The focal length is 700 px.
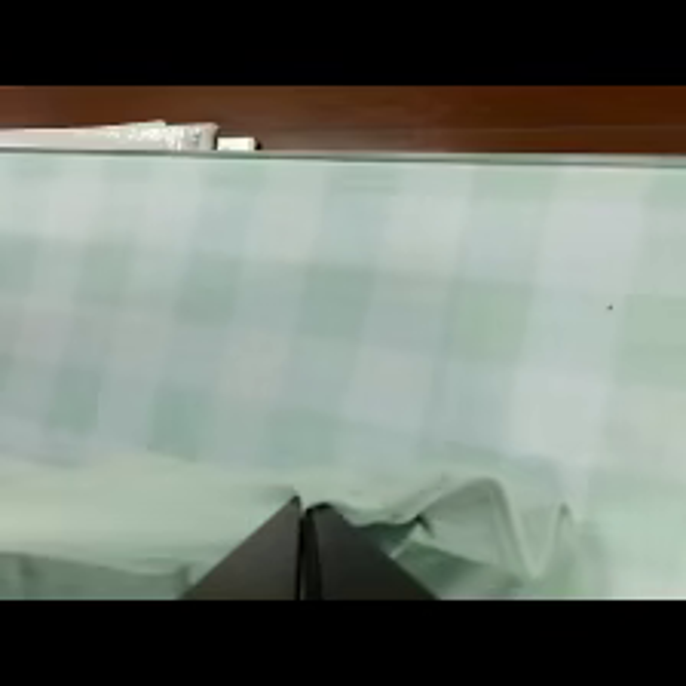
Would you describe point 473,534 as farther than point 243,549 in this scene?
Yes

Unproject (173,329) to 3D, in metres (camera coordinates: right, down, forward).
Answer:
(-0.072, -0.031, 0.408)

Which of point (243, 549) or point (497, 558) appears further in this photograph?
point (497, 558)

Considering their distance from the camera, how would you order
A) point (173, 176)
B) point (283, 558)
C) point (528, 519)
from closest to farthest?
point (283, 558) → point (528, 519) → point (173, 176)

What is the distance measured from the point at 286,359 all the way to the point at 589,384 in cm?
14.9

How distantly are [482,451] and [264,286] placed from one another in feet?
0.482

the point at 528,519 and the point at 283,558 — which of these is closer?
the point at 283,558

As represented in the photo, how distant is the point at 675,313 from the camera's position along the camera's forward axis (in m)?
0.303

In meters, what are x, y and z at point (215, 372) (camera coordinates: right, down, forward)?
(-0.045, -0.006, 0.391)

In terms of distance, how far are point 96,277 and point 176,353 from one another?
82 mm

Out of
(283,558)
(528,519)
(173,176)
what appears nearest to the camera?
(283,558)

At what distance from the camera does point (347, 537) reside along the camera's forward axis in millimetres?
163

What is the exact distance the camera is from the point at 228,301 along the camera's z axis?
1.296 feet

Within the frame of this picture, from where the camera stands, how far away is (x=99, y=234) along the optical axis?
0.444m

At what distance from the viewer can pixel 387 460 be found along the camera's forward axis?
1.135ft

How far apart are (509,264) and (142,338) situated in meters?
0.211

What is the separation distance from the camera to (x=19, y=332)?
459 mm

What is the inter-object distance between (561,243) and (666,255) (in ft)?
0.144

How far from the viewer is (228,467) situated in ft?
1.252

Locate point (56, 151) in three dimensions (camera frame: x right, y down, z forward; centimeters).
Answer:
(-16.1, -15.4, 47.1)

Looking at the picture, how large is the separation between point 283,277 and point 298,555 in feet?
0.788

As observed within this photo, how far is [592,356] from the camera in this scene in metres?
0.313

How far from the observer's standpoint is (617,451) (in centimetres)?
30.5
